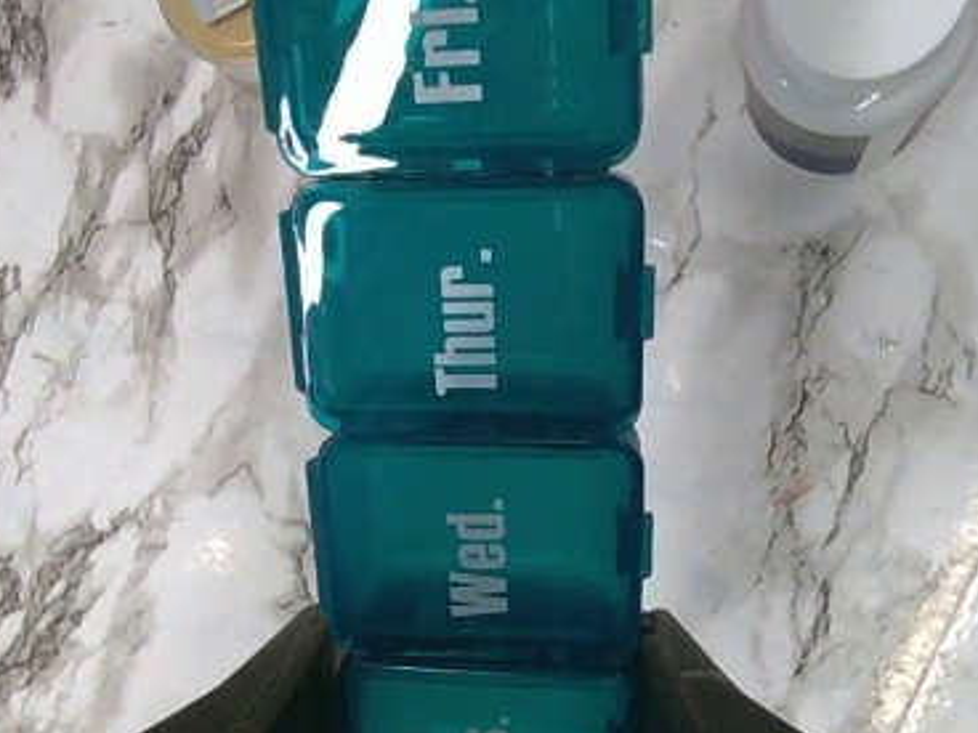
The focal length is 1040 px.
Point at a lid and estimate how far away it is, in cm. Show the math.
Location: (458, 312)
Opposite edges: (294, 310), (650, 307)
Span in the image = sqrt((650 - 294)**2 + (310 - 307)**2) = 356 px
True span ~ 3.9 cm
Distance from the camera = focal length * true span / span in the image = 1040 * 3.9 / 356 = 11.4 cm
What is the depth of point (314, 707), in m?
0.120
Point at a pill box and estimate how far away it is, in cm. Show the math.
Location: (482, 553)
Opposite edges: (317, 547), (647, 557)
Span in the image = sqrt((647 - 317)**2 + (557 - 547)**2) = 330 px
True span ~ 3.9 cm
Distance from the camera = focal length * true span / span in the image = 1040 * 3.9 / 330 = 12.3 cm
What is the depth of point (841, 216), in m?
0.286
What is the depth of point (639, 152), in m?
0.295
